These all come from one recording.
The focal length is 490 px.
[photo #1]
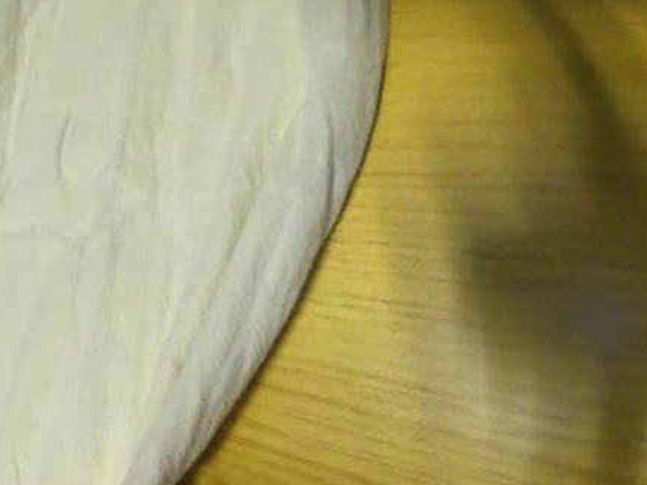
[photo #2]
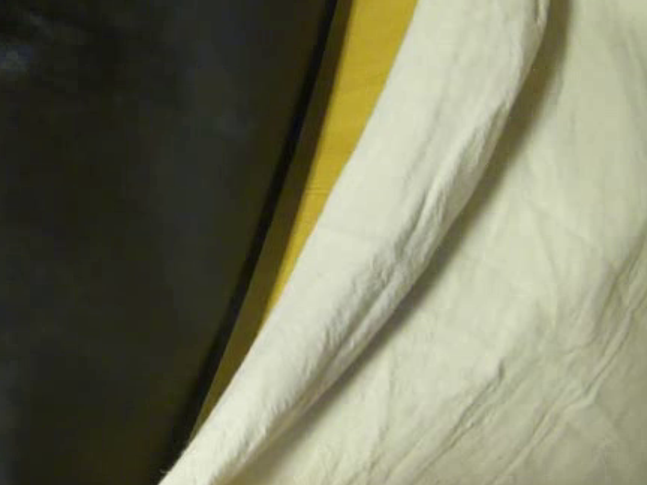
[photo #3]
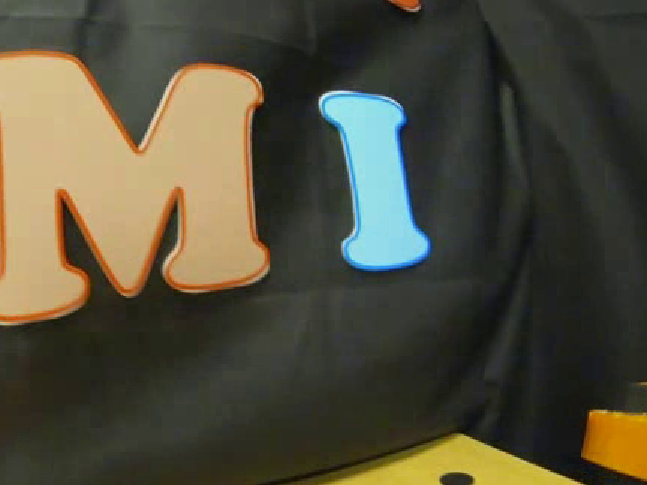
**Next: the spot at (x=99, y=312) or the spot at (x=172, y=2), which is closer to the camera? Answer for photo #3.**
spot at (x=99, y=312)

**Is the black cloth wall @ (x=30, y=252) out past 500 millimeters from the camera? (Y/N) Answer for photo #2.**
N.

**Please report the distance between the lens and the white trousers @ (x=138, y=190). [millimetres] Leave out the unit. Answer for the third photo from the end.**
132

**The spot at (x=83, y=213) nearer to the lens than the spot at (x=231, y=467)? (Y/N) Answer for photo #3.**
Y.

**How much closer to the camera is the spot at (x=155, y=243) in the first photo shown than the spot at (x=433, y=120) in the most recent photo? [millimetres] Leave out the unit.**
695

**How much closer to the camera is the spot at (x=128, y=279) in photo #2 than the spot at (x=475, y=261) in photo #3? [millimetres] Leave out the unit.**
524

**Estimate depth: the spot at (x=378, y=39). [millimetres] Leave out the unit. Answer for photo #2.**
472

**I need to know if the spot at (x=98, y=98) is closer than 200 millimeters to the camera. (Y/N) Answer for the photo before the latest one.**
N.

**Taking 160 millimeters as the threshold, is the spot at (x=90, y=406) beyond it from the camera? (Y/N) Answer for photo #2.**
Y.

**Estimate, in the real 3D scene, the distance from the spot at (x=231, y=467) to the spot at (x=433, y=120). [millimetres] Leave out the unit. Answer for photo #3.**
711

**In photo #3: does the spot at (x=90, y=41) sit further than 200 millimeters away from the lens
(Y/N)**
Y.

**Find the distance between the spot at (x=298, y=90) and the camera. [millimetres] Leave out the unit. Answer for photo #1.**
110

